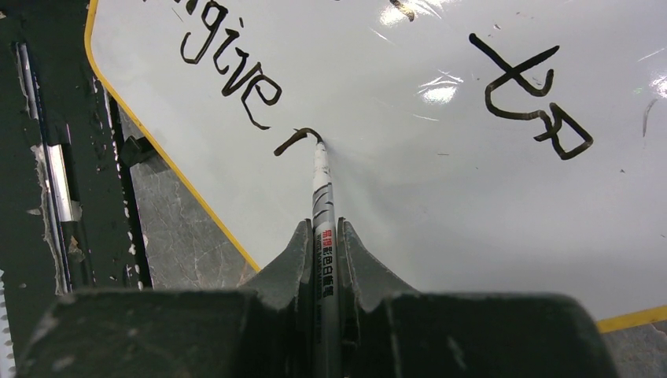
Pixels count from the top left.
Along the camera's viewing axis, the spot at pixel (514, 329) is 3.1 cm out.
The z-distance from the camera to the spot at pixel (175, 201) is 30.0 cm.
From the viewpoint of this photo, the spot at pixel (82, 127) is 30.5 cm away.
In terms of distance to the camera, between the spot at pixel (184, 50) and the spot at pixel (616, 50) the larger belongs to the spot at pixel (184, 50).
Relative to the camera, the spot at pixel (539, 24) sits at a depth of 12.7 cm.
